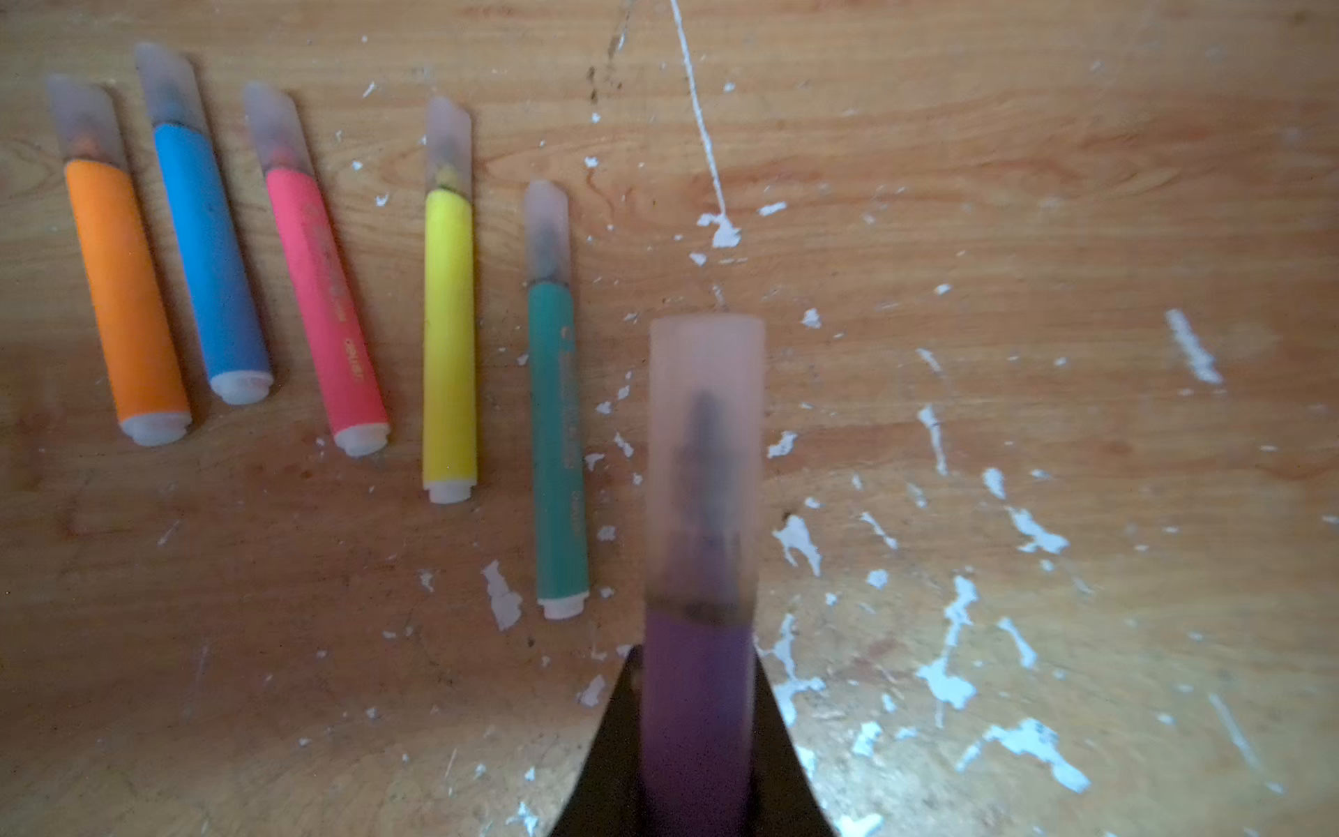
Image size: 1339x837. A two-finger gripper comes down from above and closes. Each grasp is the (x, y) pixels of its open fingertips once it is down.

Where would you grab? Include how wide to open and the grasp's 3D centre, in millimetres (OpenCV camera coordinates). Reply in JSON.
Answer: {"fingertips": [[275, 280], [372, 241]], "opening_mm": 35, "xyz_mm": [-127, -47, 167]}

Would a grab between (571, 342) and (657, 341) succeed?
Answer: No

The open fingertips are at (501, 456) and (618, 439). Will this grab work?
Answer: Yes

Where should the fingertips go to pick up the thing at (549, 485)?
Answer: [[502, 395], [612, 383]]

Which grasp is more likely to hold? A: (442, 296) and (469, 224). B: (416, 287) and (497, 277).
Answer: B

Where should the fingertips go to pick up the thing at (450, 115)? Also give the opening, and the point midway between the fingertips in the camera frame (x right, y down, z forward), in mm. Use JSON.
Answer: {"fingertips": [[405, 295], [507, 285]], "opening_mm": 36, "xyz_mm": [-79, -37, 166]}

